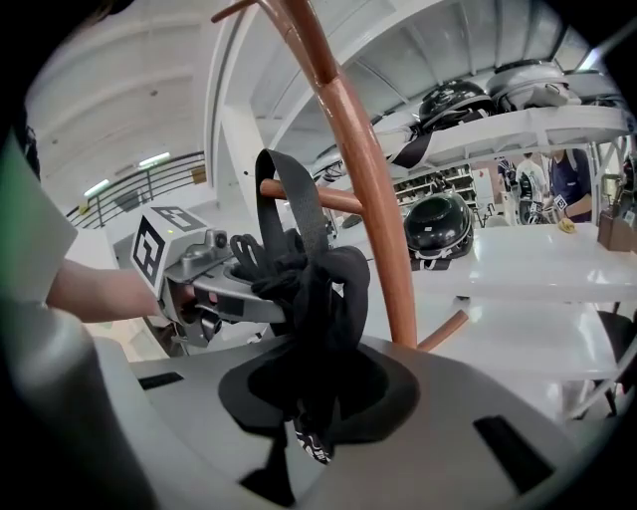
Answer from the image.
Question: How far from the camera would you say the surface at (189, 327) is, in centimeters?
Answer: 13.8 centimeters

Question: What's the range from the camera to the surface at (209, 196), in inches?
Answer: 112.5 inches

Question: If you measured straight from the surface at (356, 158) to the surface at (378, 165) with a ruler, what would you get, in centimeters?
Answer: 1.8 centimeters

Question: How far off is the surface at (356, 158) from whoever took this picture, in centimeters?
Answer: 10.3 centimeters

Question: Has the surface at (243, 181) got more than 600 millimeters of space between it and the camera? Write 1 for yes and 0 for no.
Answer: 1

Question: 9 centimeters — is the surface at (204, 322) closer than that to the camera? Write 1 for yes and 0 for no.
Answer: 0

